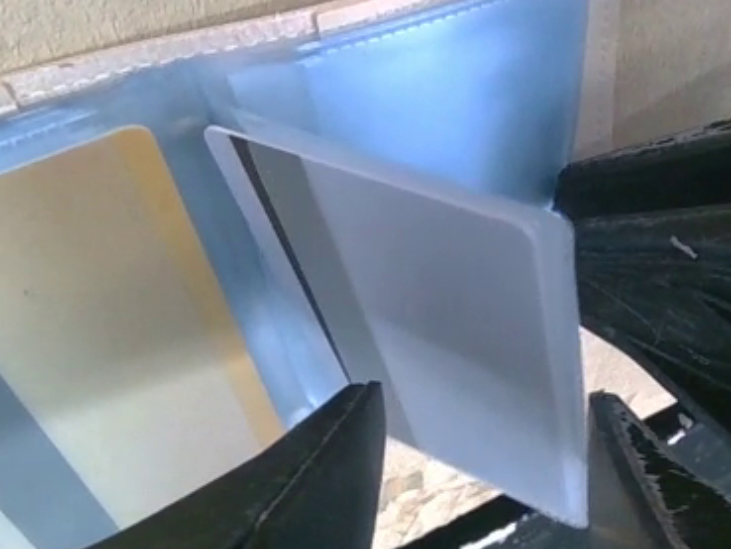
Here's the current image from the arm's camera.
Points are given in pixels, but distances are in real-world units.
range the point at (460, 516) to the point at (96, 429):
11 cm
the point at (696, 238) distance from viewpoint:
13 cm
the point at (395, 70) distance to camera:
15 cm
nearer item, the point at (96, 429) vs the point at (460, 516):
the point at (96, 429)
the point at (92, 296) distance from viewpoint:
15 cm
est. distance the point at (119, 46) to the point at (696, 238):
9 cm
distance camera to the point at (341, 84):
14 cm
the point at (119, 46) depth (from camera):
13 cm
